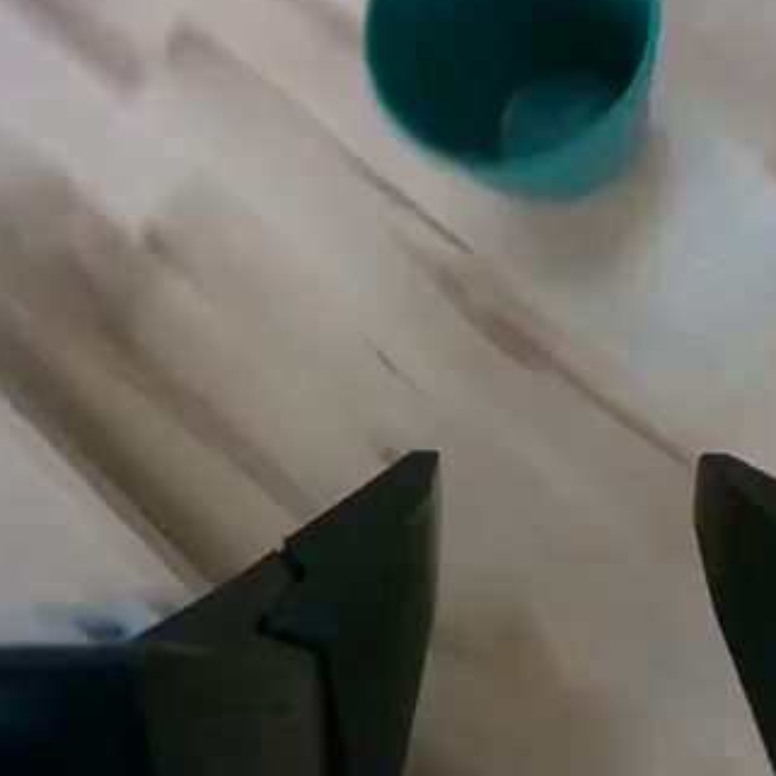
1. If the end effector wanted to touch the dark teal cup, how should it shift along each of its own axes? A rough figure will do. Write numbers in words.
one centimetre left, seven centimetres up and nineteen centimetres forward
